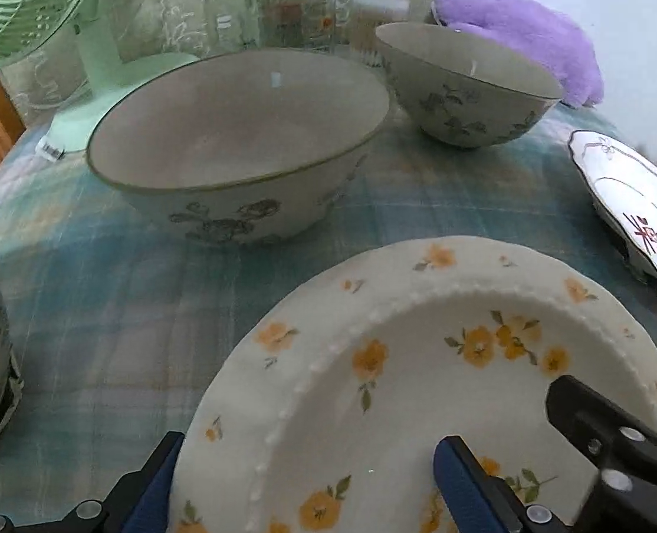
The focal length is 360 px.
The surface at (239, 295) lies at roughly 0.156 m from the camera.
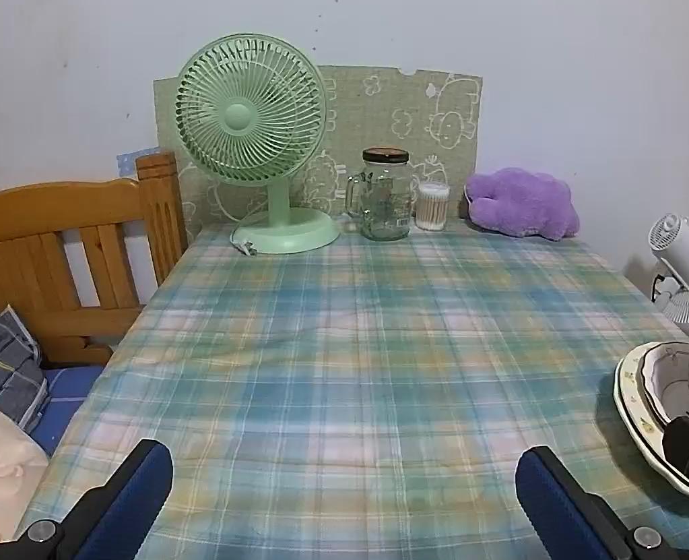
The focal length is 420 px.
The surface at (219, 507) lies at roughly 0.236 m from the camera.
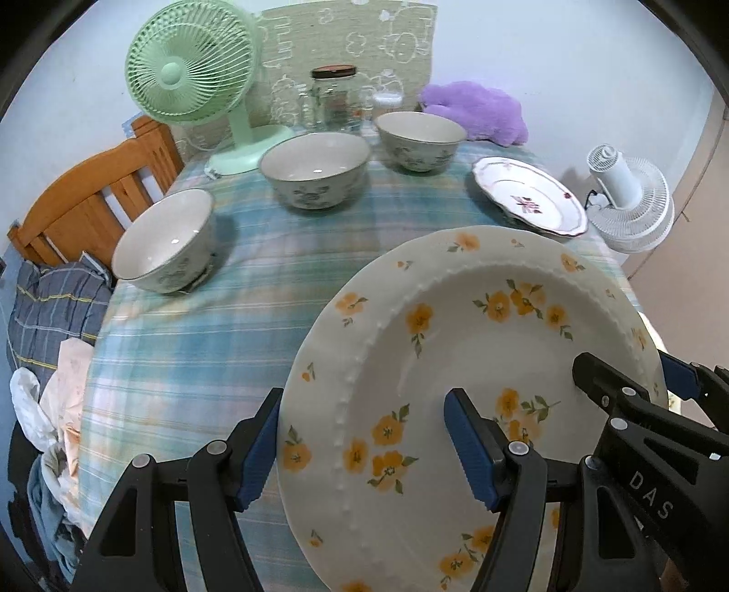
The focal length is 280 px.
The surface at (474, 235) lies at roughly 0.129 m from the camera.
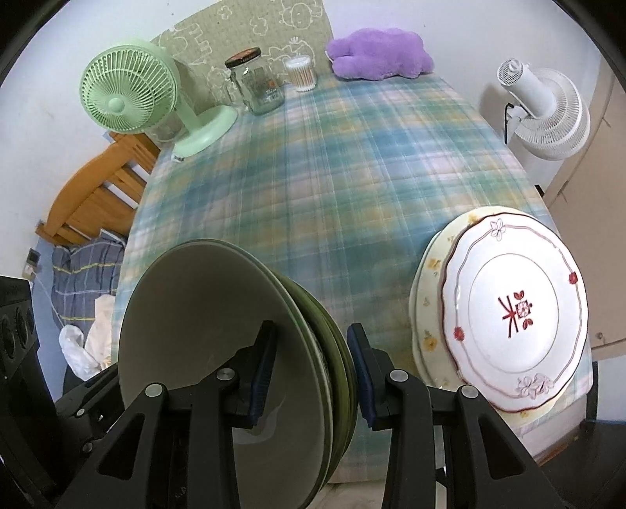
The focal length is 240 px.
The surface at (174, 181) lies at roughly 0.407 m from the camera.
